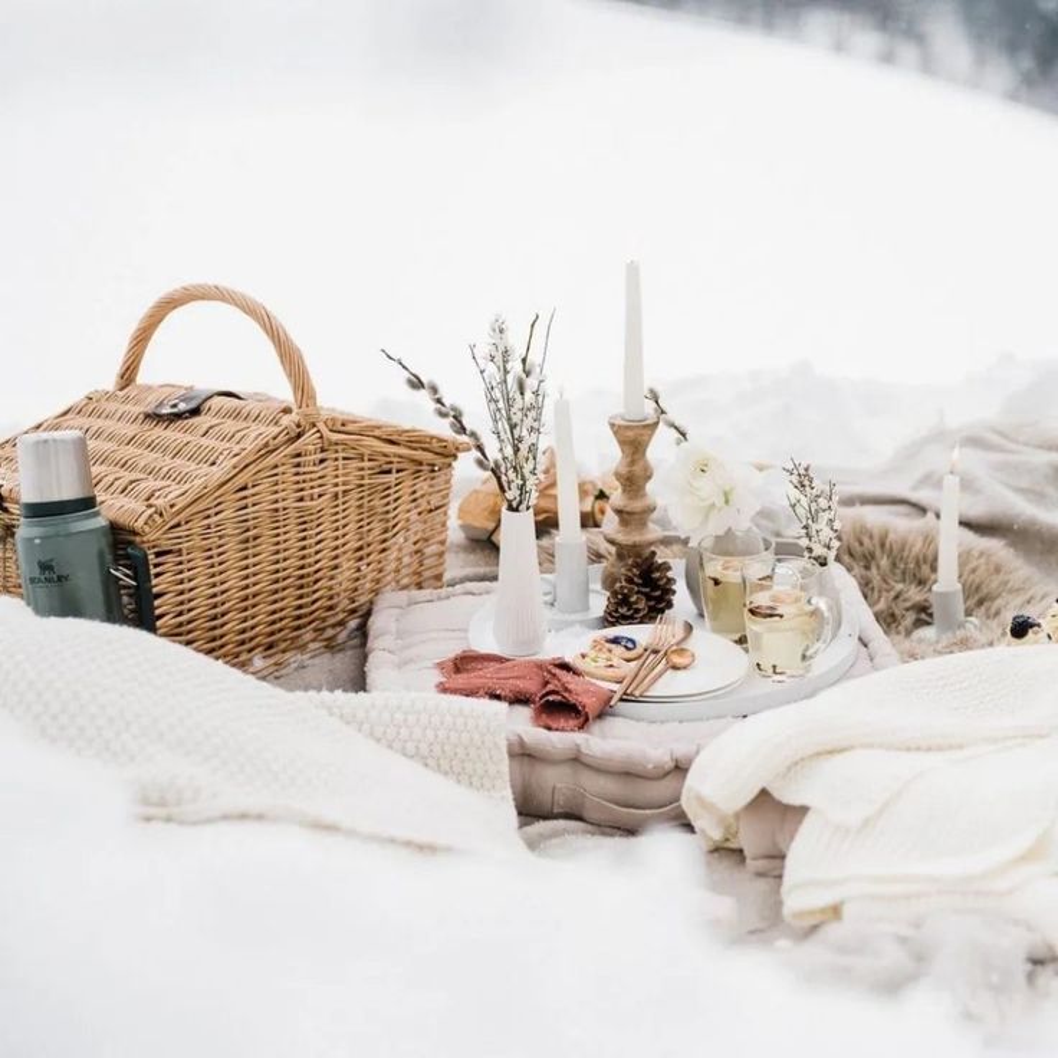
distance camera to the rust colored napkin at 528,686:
2.21 meters.
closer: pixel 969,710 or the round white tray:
Pixel 969,710.
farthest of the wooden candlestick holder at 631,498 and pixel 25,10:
Pixel 25,10.
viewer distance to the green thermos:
2.24 meters.
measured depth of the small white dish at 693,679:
2.23 meters.
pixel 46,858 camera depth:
1.55 meters.
